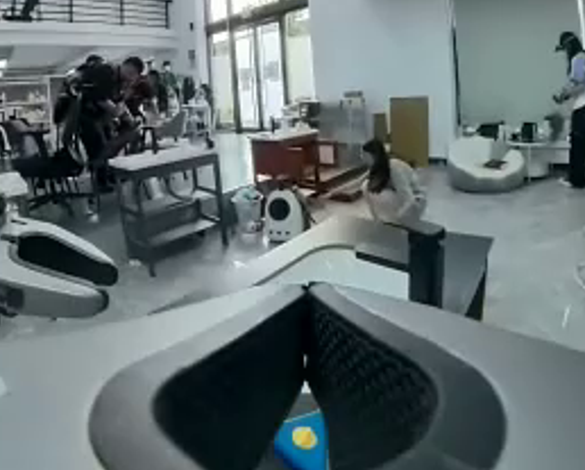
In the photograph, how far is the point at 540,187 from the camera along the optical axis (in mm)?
3282

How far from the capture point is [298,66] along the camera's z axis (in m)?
4.802

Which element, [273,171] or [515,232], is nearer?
[515,232]

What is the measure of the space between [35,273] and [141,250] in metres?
2.495

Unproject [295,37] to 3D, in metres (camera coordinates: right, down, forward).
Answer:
(0.028, -2.954, 4.605)

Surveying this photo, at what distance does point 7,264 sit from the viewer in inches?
8.93

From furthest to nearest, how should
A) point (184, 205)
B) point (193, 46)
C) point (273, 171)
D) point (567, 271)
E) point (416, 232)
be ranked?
1. point (193, 46)
2. point (273, 171)
3. point (184, 205)
4. point (567, 271)
5. point (416, 232)

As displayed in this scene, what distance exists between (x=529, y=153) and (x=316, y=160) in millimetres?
2553

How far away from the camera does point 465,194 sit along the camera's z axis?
11.460ft

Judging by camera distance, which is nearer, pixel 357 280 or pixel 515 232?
pixel 357 280

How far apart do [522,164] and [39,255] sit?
13.655ft

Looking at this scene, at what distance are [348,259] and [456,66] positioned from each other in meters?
4.594

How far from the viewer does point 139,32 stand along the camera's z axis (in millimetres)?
4909

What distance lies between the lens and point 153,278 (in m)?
2.438

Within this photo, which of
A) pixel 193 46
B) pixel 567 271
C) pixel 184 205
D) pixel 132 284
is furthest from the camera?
pixel 193 46

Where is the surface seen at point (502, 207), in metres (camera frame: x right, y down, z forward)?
(1.995, -0.162, 3.007)

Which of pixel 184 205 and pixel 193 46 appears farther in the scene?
pixel 193 46

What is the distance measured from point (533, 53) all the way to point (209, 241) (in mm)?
4530

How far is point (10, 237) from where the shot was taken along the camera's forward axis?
0.253 meters

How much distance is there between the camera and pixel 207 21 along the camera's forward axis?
15.947 ft

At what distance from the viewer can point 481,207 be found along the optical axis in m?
3.096

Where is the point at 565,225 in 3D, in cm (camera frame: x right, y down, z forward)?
(223.8, 6.7, 244.0)

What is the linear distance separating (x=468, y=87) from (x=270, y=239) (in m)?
3.611
